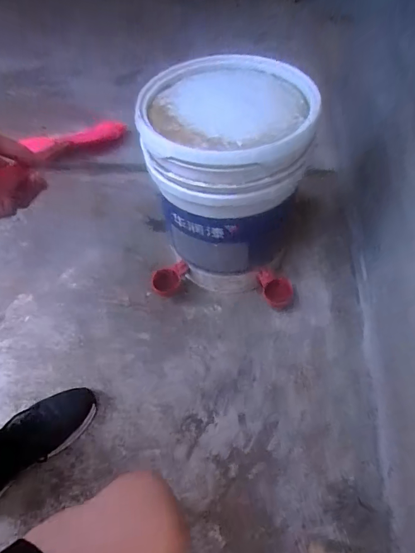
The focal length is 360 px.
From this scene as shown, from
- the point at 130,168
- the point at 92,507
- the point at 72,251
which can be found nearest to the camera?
the point at 92,507

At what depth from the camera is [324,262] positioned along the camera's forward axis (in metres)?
0.848

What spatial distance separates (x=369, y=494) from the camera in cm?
56.8

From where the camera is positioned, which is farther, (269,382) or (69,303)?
(69,303)

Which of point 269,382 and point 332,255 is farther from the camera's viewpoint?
point 332,255

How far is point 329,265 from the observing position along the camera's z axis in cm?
84.6

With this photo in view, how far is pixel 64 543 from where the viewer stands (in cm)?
35.5

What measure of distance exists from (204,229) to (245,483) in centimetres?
43.9

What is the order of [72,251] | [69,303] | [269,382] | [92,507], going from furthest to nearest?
1. [72,251]
2. [69,303]
3. [269,382]
4. [92,507]

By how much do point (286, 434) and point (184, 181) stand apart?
1.550 feet

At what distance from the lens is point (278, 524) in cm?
56.2

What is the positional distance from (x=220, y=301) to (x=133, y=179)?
511 mm

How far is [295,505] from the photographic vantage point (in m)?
0.575

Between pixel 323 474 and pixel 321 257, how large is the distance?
460 millimetres

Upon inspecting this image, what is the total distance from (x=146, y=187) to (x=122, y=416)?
2.129ft

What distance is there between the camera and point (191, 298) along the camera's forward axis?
82.1 cm

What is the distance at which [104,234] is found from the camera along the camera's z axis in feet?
3.209

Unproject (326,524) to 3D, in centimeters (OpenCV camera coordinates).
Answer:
(18.3, 38.3, 55.3)

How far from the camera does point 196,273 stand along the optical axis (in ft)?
2.575

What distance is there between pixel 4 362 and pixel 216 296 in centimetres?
46.6

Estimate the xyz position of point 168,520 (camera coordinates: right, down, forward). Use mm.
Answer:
(-41, 253, 371)

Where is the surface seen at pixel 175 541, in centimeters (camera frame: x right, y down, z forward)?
(-3.2, 26.9, 36.4)

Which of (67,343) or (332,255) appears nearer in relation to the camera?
(67,343)
